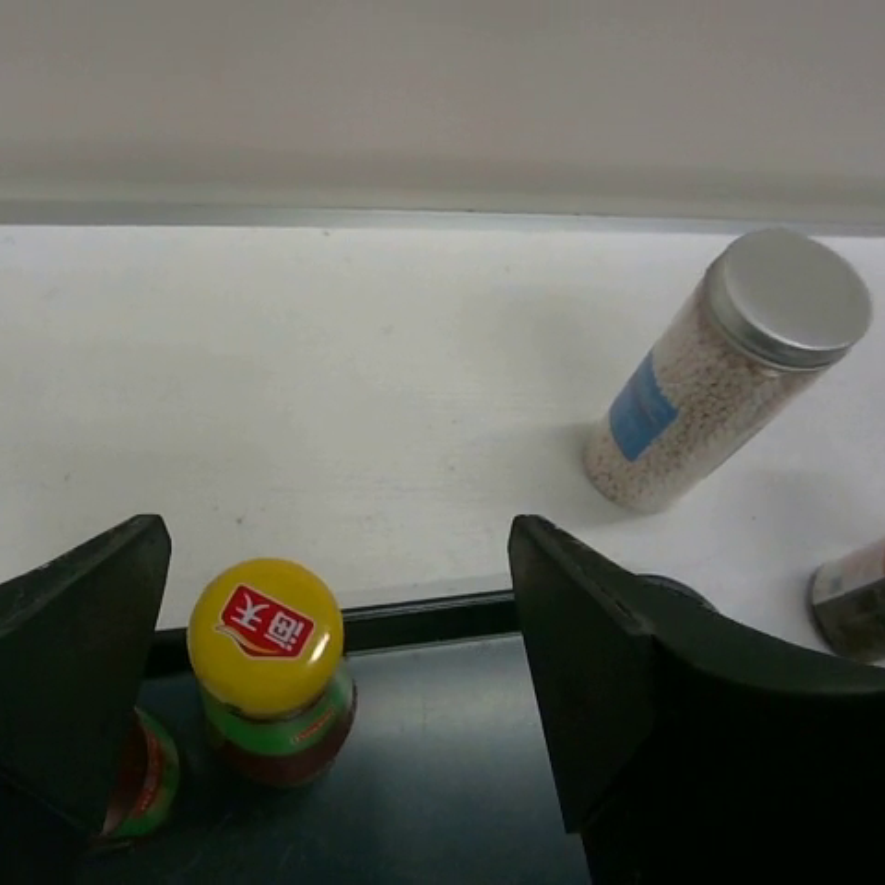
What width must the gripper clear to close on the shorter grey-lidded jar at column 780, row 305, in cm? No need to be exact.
6

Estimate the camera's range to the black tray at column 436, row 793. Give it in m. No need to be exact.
0.31

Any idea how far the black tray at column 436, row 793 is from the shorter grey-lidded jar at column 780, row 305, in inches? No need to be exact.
10

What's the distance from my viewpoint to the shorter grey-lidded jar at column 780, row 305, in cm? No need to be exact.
26

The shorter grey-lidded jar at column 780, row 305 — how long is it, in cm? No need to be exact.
15

